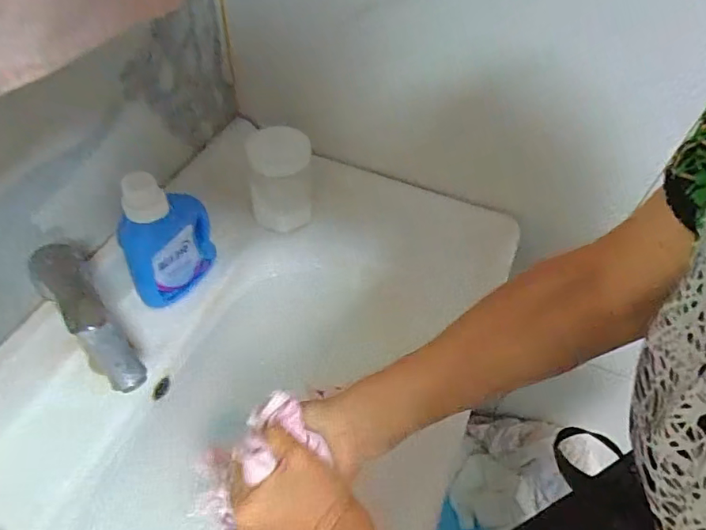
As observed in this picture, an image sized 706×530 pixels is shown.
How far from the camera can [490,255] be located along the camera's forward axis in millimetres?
702

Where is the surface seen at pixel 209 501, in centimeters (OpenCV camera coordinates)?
(-15.9, 26.2, 54.0)

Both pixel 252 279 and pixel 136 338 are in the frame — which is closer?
pixel 136 338

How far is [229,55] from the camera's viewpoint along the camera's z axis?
706mm

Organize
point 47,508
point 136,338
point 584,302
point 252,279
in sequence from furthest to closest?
point 252,279
point 136,338
point 47,508
point 584,302

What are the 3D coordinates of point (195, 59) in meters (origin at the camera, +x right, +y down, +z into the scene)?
(-0.209, -0.273, 0.647)

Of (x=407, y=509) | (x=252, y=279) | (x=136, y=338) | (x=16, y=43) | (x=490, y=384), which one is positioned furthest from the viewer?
(x=407, y=509)

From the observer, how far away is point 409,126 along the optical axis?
701 mm

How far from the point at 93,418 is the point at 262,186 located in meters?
0.35

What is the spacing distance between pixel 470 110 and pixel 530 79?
0.278ft

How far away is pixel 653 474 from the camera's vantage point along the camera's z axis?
0.923 ft

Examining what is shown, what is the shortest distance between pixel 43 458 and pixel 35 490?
31mm

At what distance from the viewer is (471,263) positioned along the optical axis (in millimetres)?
709

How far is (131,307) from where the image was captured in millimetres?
612

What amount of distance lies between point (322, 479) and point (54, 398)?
347 millimetres

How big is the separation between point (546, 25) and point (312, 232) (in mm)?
403

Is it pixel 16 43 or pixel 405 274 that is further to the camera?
pixel 405 274

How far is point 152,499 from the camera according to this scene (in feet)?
1.83

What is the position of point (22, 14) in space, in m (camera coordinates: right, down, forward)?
(-0.181, -0.137, 0.266)

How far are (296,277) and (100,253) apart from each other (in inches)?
10.06

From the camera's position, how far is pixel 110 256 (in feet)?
1.97

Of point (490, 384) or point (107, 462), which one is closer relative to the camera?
point (490, 384)

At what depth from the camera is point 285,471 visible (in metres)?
0.38
